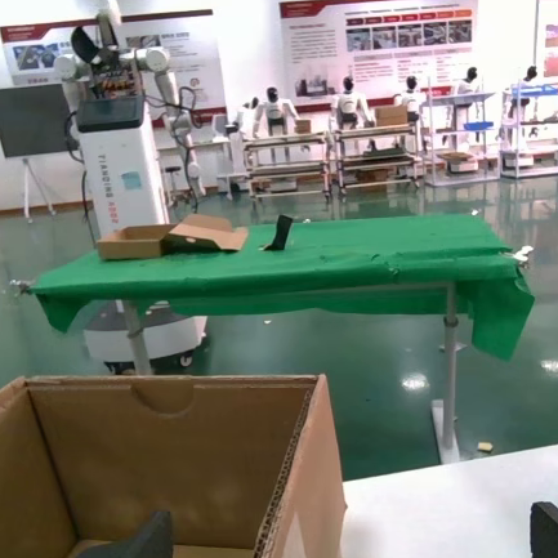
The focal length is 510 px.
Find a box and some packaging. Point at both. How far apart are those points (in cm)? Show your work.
Box: pixel (61, 465), depth ≈ 38.4 cm
Packaging: pixel (201, 233), depth ≈ 145.7 cm
Offset across the image ≈ 34.8 cm
Depth offset = 145.7 - 38.4 = 107.3 cm
Total distance = sqrt(offset across the image^2 + depth offset^2) = sqrt(34.8^2 + 107.3^2) = 112.8 cm
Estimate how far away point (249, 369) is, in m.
2.285
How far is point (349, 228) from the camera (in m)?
1.498
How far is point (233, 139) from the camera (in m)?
5.976
